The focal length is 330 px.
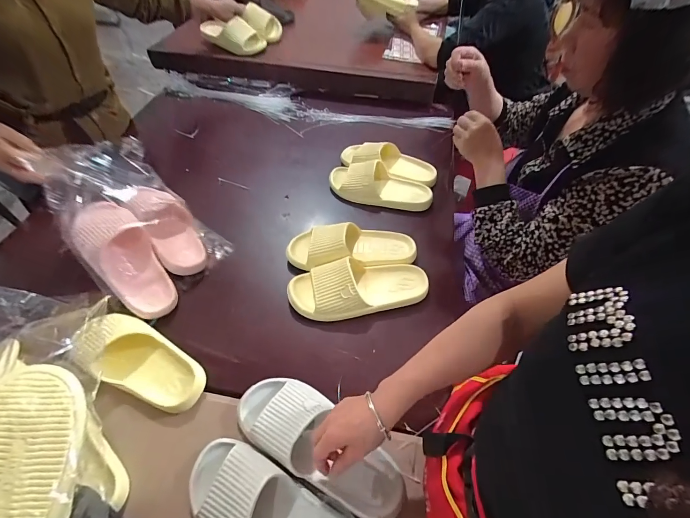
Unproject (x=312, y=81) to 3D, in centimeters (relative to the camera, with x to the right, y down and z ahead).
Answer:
(-10.6, -57.7, 108.8)

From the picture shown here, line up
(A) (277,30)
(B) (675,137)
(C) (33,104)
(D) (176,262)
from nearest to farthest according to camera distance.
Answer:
(B) (675,137), (D) (176,262), (C) (33,104), (A) (277,30)

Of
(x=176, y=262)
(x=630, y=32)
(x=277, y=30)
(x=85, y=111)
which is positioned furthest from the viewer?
(x=277, y=30)

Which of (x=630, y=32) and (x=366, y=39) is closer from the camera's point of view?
(x=630, y=32)

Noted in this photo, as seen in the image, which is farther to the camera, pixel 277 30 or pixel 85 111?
pixel 277 30

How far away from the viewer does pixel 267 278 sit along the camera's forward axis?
689 mm

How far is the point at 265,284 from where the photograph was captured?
0.677 metres

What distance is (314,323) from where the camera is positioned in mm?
611

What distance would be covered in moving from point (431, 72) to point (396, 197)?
49.8 cm

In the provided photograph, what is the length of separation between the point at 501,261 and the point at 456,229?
392mm

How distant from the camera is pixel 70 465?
33.5 cm

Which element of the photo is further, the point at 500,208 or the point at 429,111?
the point at 429,111

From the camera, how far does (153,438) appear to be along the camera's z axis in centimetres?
50.0

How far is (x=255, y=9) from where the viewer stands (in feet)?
3.857

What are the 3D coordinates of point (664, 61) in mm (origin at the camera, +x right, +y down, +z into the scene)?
(439, -271, 458)

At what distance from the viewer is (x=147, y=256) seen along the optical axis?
0.627 meters

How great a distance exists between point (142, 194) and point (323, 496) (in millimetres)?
629

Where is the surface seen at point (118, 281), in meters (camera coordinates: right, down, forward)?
(-0.402, 0.040, 0.592)

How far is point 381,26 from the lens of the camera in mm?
1204

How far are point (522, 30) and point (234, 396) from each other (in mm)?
1203

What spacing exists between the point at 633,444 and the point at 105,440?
59.8 centimetres

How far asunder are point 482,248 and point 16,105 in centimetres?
104.0

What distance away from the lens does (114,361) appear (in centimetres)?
53.4
